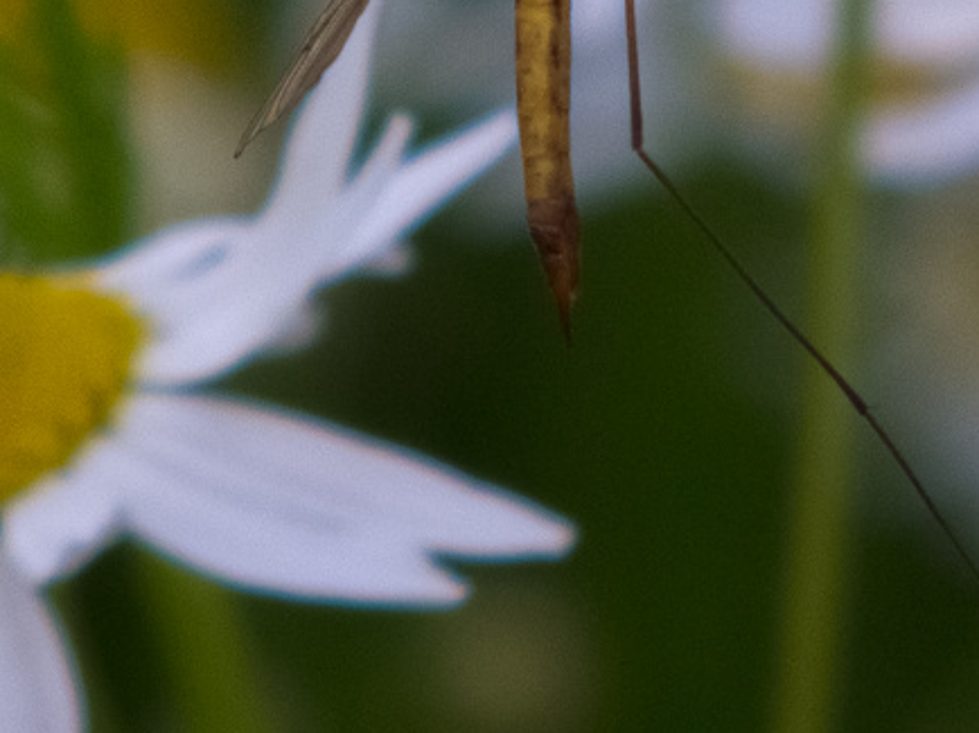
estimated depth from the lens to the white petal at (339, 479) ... 14.4 cm
